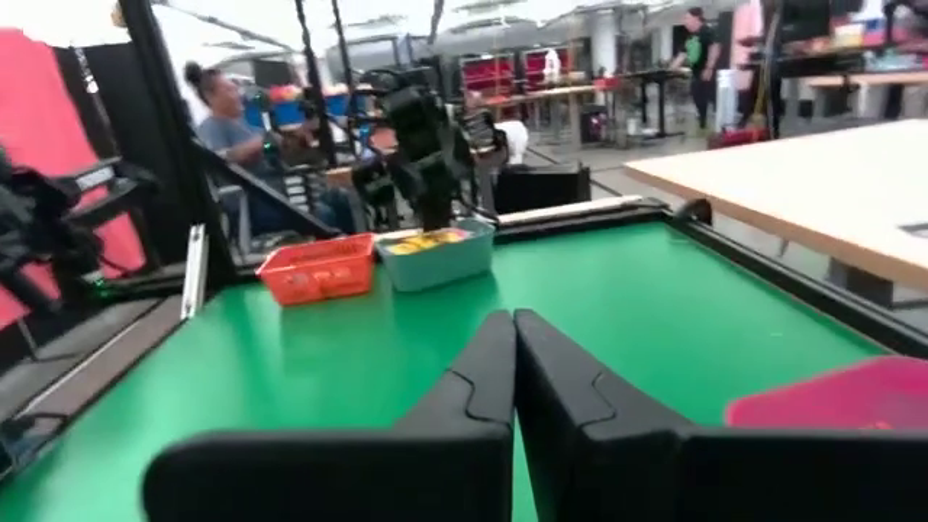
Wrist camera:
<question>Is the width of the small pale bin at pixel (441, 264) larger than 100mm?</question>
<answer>no</answer>
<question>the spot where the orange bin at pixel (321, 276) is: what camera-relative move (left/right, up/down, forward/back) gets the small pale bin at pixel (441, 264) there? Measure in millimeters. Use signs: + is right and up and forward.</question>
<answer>[-176, -17, +23]</answer>
